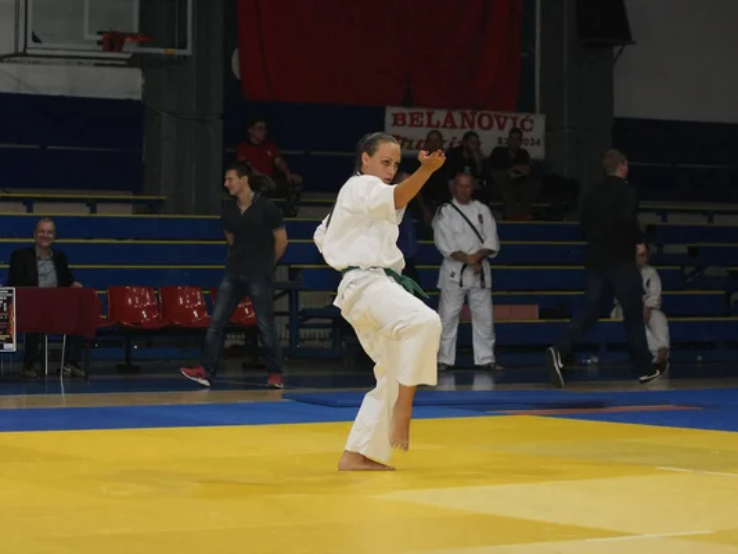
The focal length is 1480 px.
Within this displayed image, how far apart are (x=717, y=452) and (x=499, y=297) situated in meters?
9.91

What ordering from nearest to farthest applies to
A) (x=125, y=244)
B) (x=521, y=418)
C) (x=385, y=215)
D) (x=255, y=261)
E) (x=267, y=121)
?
(x=385, y=215), (x=521, y=418), (x=255, y=261), (x=125, y=244), (x=267, y=121)

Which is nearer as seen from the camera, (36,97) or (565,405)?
(565,405)

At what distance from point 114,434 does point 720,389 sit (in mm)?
5894

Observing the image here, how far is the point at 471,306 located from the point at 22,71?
7.09 metres

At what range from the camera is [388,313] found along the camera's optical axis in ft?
21.9

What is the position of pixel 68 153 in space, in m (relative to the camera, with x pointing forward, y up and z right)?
(18.86, 1.58, -3.84)

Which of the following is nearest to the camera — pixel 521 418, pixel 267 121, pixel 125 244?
pixel 521 418

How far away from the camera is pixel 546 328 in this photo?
55.7ft

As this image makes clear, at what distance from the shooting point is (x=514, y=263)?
1833 centimetres

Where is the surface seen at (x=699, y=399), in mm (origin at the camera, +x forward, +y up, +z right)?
(11317, -936, 2527)

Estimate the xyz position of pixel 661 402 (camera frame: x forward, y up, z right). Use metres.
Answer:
(11.13, -0.94, 2.19)

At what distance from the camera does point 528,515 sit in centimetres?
529

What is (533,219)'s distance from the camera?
19971mm

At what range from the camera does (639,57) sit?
72.5ft

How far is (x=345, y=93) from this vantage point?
20076mm

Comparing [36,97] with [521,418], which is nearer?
[521,418]

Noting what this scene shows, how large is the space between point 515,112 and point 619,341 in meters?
4.96

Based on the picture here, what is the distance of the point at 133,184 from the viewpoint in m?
19.1

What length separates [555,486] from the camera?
6092 millimetres

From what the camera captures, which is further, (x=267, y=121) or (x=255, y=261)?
(x=267, y=121)

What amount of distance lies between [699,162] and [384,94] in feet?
17.6

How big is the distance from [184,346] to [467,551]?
1276 cm
